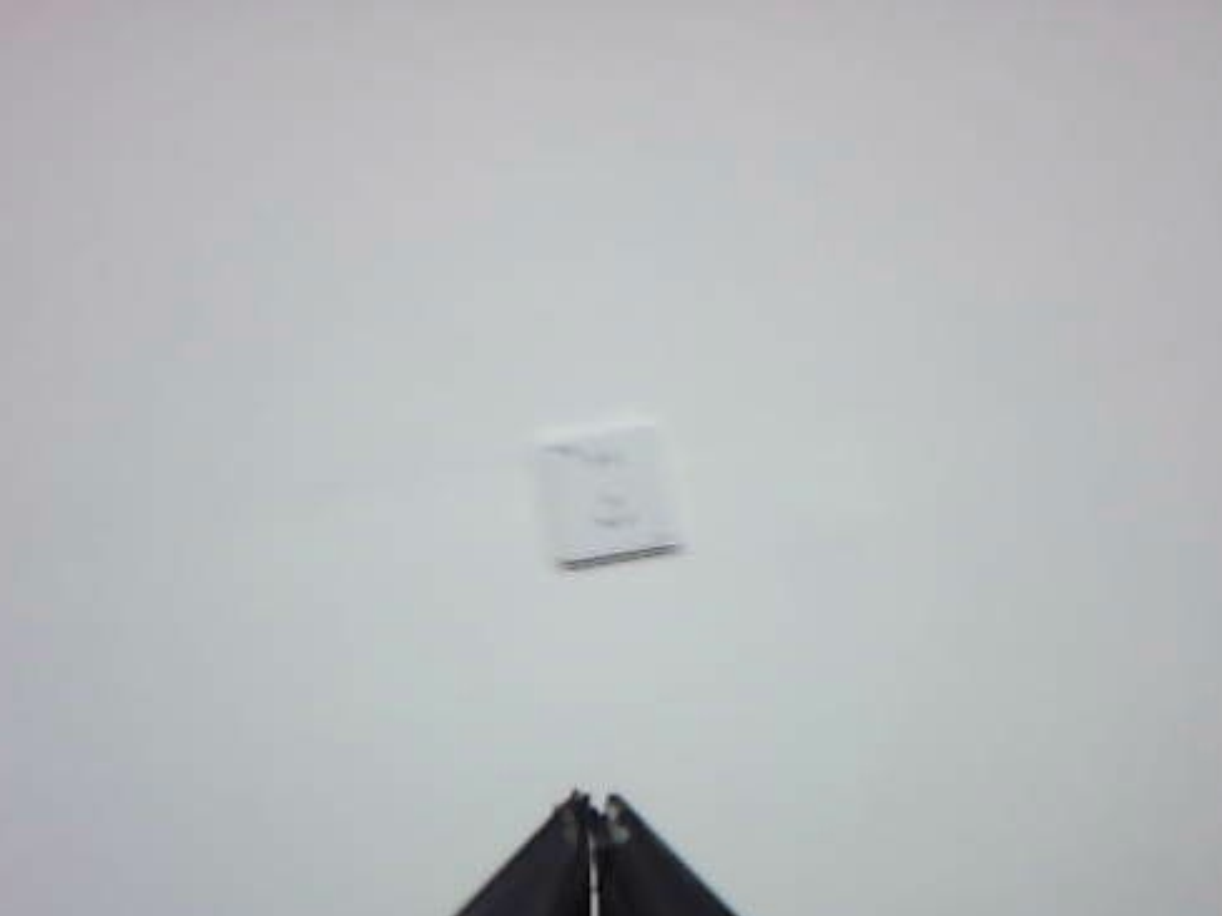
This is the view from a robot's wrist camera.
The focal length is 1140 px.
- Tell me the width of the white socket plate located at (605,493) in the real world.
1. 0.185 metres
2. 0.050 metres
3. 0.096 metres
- 3.
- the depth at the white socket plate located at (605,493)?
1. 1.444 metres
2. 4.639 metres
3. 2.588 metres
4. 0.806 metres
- 4.
